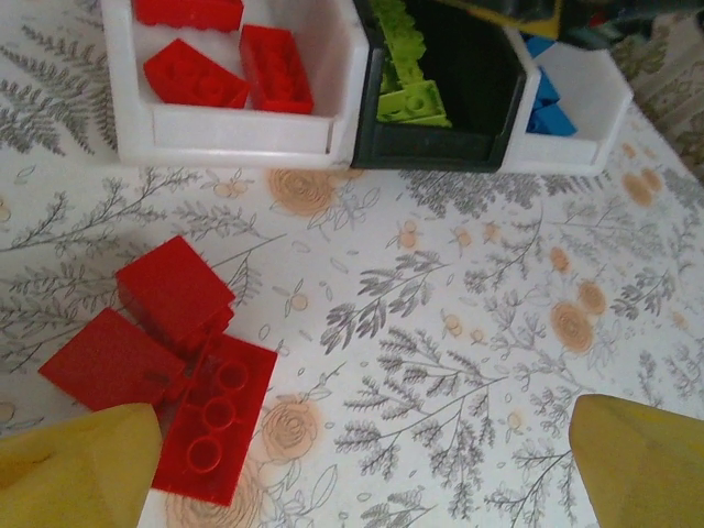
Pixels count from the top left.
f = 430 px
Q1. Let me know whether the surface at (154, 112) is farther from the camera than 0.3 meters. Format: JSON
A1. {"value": false}

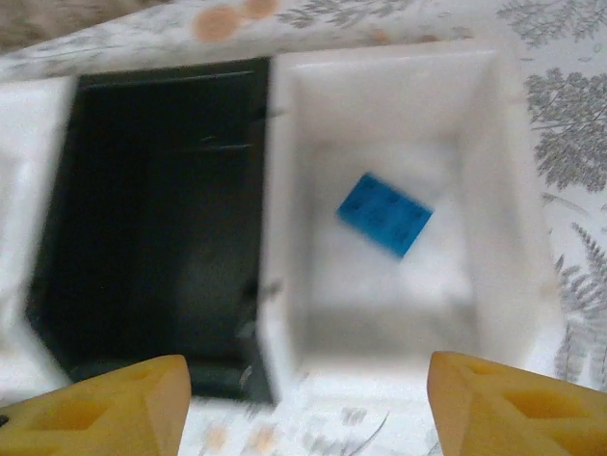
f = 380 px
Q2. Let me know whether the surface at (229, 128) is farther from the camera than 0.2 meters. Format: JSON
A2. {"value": true}

